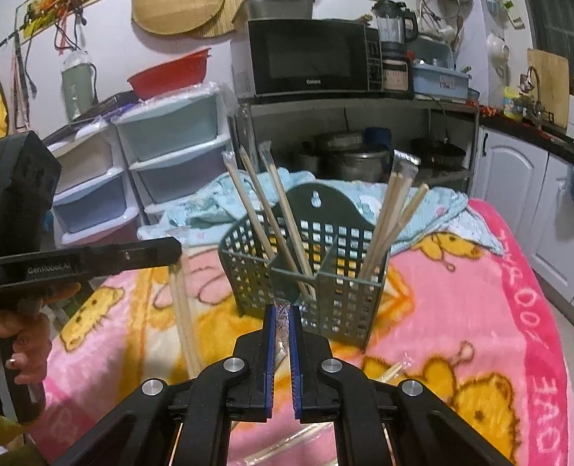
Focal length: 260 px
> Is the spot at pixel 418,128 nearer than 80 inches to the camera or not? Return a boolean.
True
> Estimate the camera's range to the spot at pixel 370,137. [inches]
41.1 inches
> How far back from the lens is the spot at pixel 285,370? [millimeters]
255 millimeters
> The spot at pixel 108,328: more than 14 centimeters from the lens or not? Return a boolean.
True
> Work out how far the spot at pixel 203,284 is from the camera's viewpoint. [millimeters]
389 millimeters
